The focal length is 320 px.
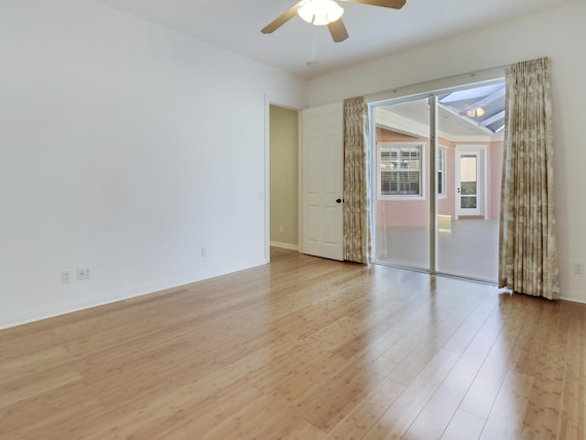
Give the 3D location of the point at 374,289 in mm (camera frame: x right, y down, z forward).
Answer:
(955, 814, 3847)

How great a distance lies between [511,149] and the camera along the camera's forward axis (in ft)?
11.9

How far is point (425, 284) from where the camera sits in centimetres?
400

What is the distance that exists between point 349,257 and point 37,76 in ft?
14.3

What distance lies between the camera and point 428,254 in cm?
458

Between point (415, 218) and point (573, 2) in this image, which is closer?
point (573, 2)

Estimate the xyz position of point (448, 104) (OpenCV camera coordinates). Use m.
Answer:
(2.07, -1.54, 4.39)

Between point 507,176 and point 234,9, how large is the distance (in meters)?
3.47

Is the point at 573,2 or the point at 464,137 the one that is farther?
the point at 464,137

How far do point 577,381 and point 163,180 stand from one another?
400 centimetres

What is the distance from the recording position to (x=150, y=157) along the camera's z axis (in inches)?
145

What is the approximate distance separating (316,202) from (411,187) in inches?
60.6

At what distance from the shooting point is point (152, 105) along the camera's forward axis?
3.67 m

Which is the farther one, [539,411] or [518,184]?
[518,184]

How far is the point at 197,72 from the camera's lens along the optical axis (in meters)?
4.09

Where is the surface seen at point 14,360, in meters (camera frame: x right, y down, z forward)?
(-1.97, 0.99, 2.25)

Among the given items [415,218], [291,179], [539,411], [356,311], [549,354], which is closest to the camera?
[539,411]

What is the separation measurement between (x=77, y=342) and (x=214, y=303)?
48.6 inches

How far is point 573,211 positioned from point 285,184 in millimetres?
4187

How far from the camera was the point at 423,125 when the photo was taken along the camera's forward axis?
454 centimetres

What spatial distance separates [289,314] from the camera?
3.07 meters

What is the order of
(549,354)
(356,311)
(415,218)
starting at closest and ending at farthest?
(549,354), (356,311), (415,218)

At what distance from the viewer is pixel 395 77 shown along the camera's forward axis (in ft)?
15.1
